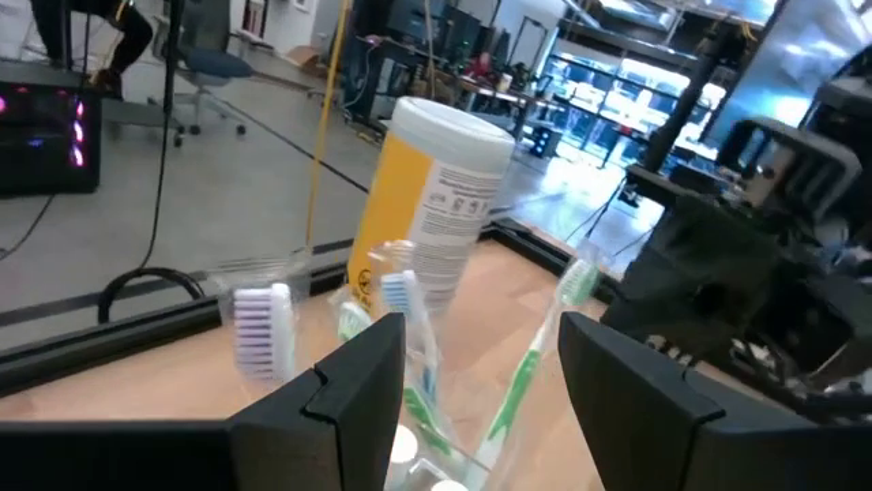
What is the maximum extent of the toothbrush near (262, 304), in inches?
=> 1.1 in
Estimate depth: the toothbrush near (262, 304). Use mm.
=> 131 mm
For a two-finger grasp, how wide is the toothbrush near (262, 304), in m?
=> 0.017 m
